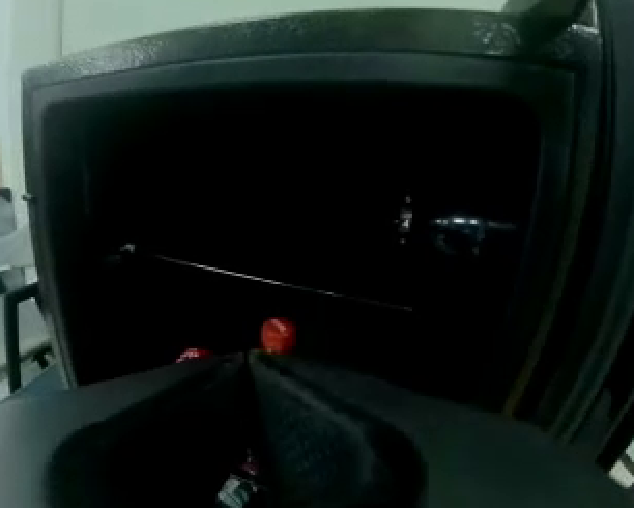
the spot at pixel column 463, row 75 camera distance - 11.0 centimetres.
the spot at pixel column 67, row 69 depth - 14.4 centimetres.
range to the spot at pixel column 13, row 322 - 55.1 centimetres.
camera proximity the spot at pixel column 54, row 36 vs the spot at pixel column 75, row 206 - The spot at pixel column 75, row 206.
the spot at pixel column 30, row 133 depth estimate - 17.1 centimetres.
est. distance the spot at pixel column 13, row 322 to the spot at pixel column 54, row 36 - 113.7 centimetres.
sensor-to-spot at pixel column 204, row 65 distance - 12.6 centimetres.
